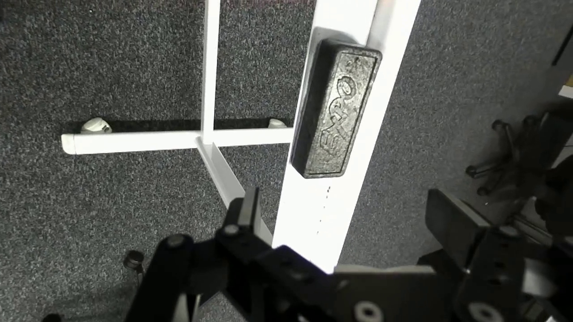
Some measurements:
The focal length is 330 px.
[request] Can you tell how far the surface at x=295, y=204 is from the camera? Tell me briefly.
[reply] 35.0 cm, roughly.
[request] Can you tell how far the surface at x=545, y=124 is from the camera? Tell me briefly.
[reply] 179.1 cm, roughly.
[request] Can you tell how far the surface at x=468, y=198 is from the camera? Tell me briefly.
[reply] 210.3 cm, roughly.
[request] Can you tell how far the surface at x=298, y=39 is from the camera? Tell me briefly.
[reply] 101.7 cm, roughly.
